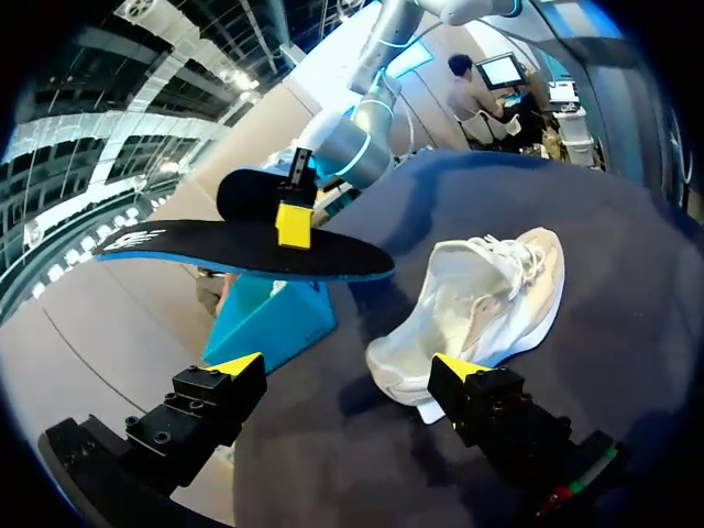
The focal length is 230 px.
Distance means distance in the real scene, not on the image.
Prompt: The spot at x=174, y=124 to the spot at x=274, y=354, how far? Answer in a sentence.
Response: I'd say 621.9 cm.

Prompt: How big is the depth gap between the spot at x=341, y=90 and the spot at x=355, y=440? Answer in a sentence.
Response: Depth difference is 125.0 cm.

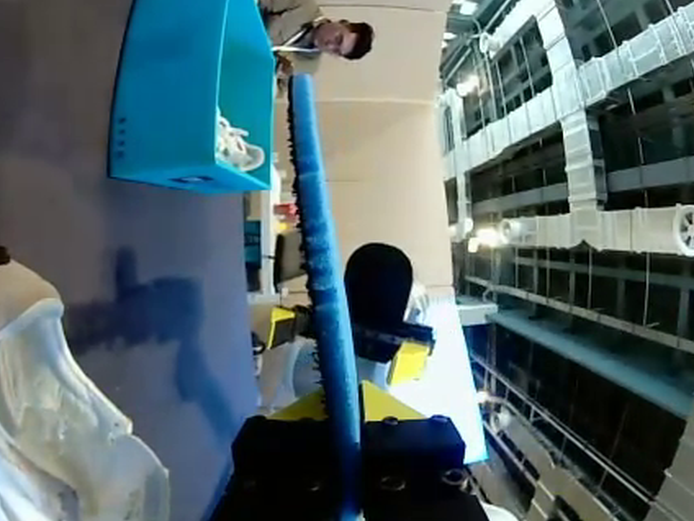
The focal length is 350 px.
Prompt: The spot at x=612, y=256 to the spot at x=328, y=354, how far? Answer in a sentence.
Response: I'd say 565.3 cm.

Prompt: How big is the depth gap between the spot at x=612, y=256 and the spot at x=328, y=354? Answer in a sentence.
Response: Depth difference is 400.4 cm.

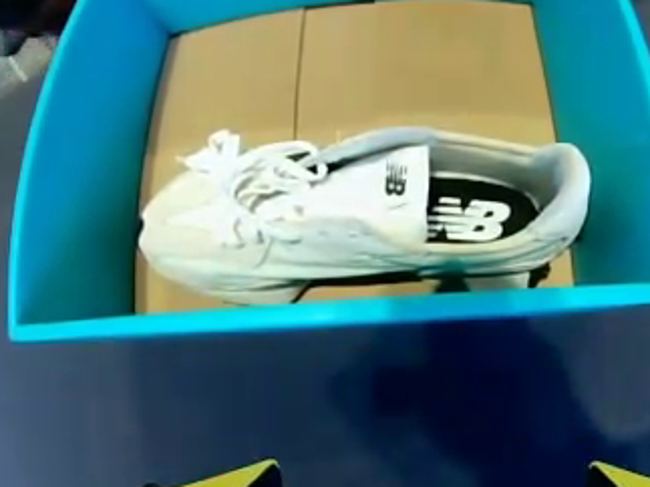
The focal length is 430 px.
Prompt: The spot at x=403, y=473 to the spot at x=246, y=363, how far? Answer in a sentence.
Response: I'd say 14.5 cm.

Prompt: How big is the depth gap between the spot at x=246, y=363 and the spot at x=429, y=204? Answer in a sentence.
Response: Depth difference is 5.2 cm.

